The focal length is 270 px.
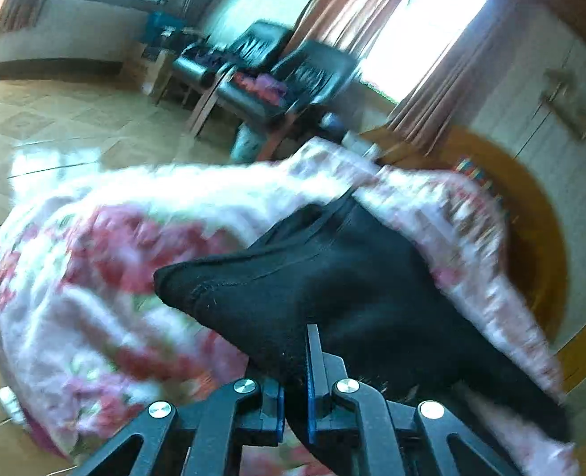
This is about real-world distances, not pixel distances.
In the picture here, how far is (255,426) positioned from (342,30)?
2.456 meters

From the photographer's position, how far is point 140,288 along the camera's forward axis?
0.517 ft

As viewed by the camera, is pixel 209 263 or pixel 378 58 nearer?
pixel 209 263

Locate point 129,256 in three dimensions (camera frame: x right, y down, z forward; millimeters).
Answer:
(-112, 11, 163)

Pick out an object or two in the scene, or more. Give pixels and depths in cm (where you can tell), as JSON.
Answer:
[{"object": "floral blanket", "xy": [92, 268], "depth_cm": 14.6}, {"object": "black pants", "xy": [345, 276]}]

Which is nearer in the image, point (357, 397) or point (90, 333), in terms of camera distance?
point (357, 397)

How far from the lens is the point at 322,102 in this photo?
1767mm

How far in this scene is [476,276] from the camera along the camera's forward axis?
2.162 ft

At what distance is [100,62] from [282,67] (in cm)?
193.8

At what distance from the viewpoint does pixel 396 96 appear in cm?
172.6

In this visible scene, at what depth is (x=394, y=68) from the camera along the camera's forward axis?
167.4cm

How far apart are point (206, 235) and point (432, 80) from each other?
1.924m

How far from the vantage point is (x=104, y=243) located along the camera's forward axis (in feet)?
0.522

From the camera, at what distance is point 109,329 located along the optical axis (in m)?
0.131

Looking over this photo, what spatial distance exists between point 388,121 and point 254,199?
5.783 feet

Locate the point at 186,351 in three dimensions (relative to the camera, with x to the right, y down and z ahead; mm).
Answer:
(-68, 71, 154)

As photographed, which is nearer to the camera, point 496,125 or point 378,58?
point 496,125

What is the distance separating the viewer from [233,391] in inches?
2.86
